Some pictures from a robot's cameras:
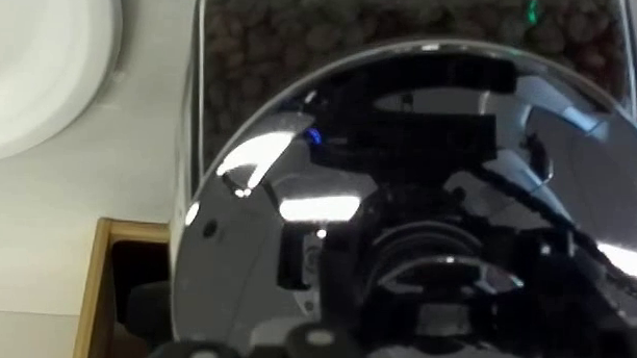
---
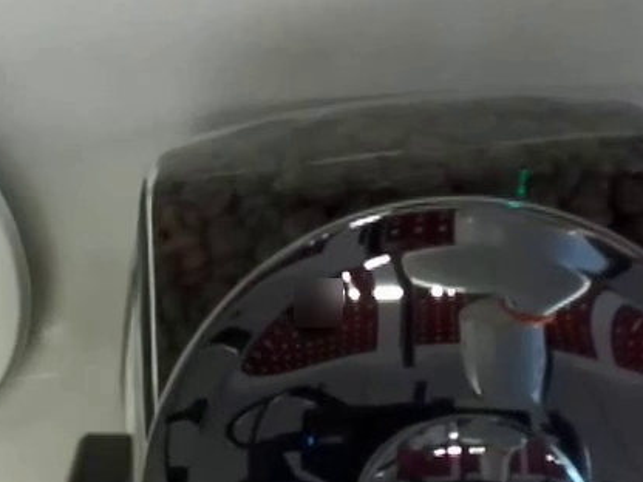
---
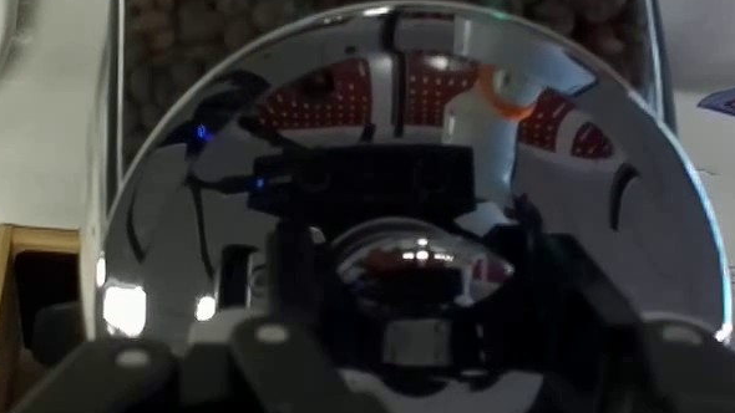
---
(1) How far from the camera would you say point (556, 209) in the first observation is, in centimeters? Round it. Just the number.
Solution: 19
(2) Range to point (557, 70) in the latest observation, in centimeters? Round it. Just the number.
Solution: 19
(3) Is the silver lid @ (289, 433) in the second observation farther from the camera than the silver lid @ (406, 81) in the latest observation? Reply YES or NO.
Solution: YES.
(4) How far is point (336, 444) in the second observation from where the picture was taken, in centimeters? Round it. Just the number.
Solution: 22
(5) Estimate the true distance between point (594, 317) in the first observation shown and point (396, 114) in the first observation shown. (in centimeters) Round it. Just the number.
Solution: 8
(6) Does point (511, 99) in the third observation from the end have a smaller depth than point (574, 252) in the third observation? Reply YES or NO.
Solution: NO.
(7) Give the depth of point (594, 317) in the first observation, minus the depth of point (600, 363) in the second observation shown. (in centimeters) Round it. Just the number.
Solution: -10
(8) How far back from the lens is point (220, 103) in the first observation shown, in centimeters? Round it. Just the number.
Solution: 24
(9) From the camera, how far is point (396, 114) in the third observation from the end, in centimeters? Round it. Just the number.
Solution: 19
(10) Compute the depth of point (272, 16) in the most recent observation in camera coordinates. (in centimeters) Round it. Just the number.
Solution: 22
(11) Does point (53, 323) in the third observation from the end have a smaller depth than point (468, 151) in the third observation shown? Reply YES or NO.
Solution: NO.
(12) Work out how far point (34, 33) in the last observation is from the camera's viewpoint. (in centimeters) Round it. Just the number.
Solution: 32
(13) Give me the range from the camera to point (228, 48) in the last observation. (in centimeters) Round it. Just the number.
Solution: 22
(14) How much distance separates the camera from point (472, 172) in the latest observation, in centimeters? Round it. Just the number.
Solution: 19
